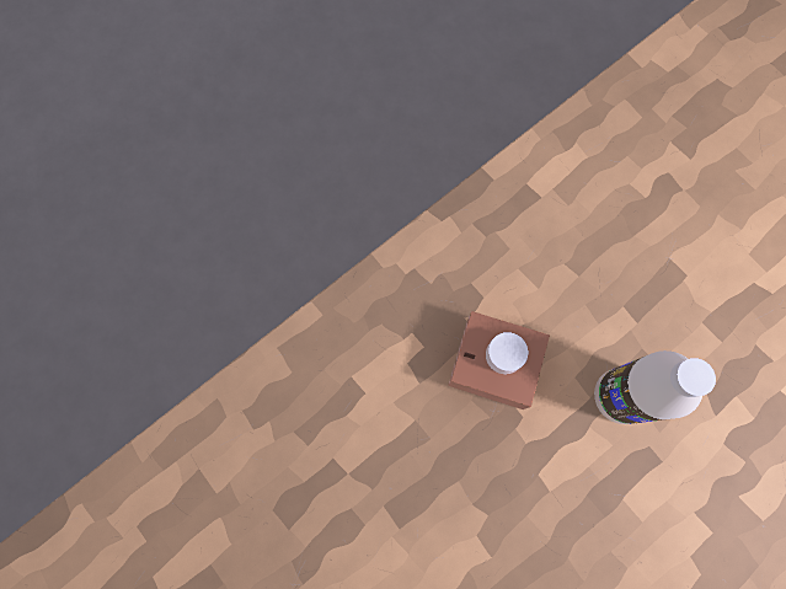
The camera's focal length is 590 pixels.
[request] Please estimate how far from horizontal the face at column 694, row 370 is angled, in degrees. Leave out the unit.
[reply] 0
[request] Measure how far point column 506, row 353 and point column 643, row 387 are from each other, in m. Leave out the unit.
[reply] 0.128
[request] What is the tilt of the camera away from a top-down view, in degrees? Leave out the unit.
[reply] 15
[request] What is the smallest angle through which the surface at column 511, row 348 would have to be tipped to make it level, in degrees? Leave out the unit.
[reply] 0
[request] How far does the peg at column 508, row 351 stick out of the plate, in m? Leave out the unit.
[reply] 0.024
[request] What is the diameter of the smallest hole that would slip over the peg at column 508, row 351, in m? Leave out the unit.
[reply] 0.038
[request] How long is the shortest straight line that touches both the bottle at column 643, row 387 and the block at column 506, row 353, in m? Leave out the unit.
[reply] 0.067
